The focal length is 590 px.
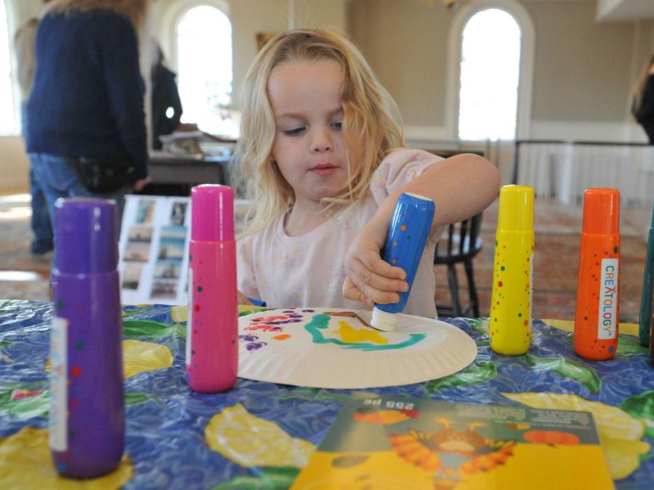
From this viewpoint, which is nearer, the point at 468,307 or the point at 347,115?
the point at 347,115

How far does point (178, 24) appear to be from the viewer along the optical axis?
789 centimetres

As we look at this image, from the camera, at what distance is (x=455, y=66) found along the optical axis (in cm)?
743

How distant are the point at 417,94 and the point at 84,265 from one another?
7.61m

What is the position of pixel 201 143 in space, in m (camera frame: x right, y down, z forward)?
(-0.68, -0.55, 3.20)

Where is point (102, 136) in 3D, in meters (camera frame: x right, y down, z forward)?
(-0.64, -0.31, 1.69)

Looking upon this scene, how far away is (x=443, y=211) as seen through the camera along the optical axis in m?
0.74

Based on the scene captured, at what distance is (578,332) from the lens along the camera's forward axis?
0.56m

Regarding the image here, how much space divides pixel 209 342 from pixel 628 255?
142 inches

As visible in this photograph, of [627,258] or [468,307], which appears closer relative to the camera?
[468,307]

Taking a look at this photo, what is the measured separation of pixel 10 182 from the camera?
7508 millimetres

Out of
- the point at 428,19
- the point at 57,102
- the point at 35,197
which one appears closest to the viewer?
the point at 57,102

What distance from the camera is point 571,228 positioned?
478 centimetres

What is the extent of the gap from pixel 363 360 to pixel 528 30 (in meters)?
7.69

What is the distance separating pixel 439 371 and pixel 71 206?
331 mm

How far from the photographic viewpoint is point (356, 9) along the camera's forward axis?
23.6 feet

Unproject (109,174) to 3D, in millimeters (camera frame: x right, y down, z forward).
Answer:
(-632, -205, 1721)

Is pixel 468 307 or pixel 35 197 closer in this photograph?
pixel 468 307

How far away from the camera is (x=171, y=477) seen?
13.4 inches

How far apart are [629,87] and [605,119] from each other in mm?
450

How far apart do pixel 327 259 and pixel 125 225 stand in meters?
1.06

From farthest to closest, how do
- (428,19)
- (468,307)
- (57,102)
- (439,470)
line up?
(428,19), (468,307), (57,102), (439,470)

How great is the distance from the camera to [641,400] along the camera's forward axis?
1.51 feet
